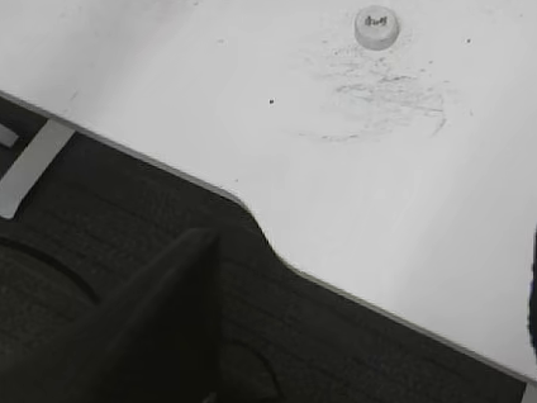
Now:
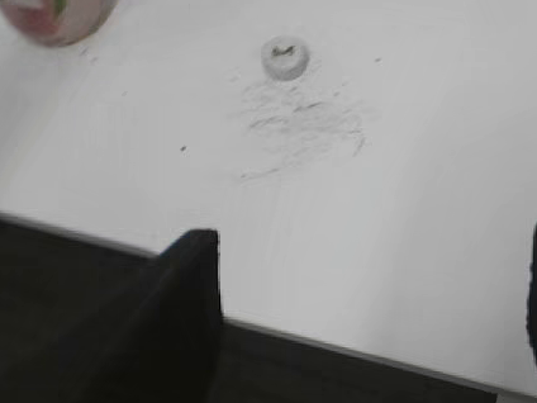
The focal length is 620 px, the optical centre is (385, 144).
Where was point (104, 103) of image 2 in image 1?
[200, 49]
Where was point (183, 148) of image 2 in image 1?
[269, 102]
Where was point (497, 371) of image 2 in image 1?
out of view
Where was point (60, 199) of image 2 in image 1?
[151, 136]
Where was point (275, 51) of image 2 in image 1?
[368, 19]
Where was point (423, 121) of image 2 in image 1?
[506, 108]
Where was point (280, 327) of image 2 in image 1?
[341, 290]
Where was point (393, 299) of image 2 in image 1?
[452, 281]
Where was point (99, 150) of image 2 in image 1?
[191, 94]
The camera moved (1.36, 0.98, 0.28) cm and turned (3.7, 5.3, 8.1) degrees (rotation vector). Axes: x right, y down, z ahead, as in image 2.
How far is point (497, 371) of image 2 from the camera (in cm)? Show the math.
In image 1: out of view, so can't triangulate
Depth ≈ 32.5 cm
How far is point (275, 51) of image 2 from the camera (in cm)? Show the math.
In image 1: (368, 19)
Lens distortion: small
Without the rotation = (368, 19) rotated by (-3.7, -5.3, -8.1) degrees = (296, 67)
Shift in x = 296 − 275 = 21 px
Pixels from centre = 296 − 385 = -89 px
Depth = (focal length × move right − pixels from centre × move ahead) ÷ shift = (620 × 1.36 − (-89) × 0.28) ÷ 21 = (843.2 − (-24.92)) ÷ 21 = 868.12 ÷ 21 = 41.3 cm
